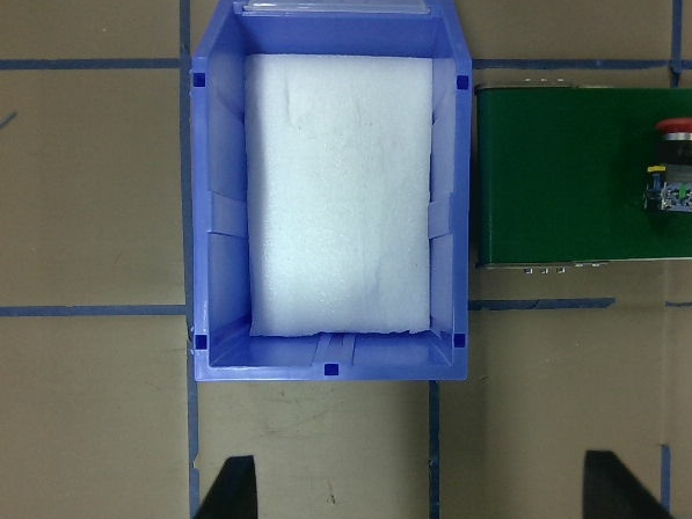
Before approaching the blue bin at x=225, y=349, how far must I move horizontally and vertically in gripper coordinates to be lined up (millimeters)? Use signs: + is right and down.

(-133, 32)

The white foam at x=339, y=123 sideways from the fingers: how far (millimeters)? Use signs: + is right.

-48

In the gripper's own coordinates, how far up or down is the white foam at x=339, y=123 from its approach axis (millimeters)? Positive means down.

-159

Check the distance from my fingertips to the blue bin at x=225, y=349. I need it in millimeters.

298

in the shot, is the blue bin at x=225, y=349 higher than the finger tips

yep

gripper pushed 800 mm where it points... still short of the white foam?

nope

